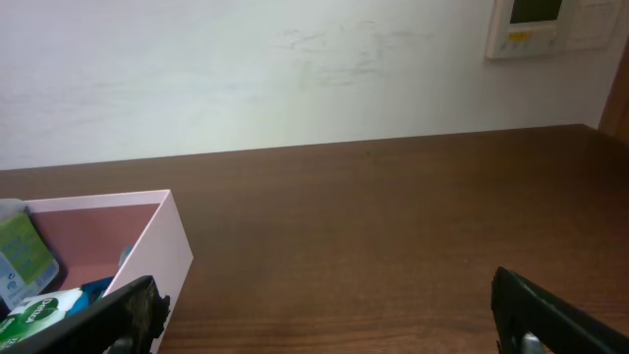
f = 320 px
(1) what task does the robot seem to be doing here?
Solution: It looks like it's putting items into a box or taking them out, but one frame can't confirm which.
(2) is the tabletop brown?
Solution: Yes, the tabletop is dark brown.
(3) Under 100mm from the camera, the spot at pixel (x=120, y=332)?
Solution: Yes
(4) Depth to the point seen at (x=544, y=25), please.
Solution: Approx. 537mm
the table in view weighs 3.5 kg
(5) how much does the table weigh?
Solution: The table weighs 3.5 kg.
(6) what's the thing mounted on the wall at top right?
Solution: It's a white wall-mounted control unit with a dark screen.
